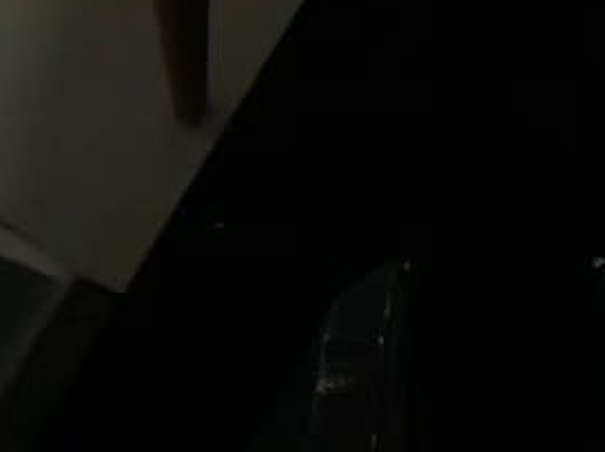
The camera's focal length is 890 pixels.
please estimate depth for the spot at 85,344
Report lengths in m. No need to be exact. 0.71
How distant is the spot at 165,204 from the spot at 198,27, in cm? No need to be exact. 17
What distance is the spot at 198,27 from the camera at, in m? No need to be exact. 0.63
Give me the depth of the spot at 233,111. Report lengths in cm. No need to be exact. 75
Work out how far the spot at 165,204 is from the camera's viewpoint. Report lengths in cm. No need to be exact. 74
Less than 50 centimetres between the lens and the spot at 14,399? No
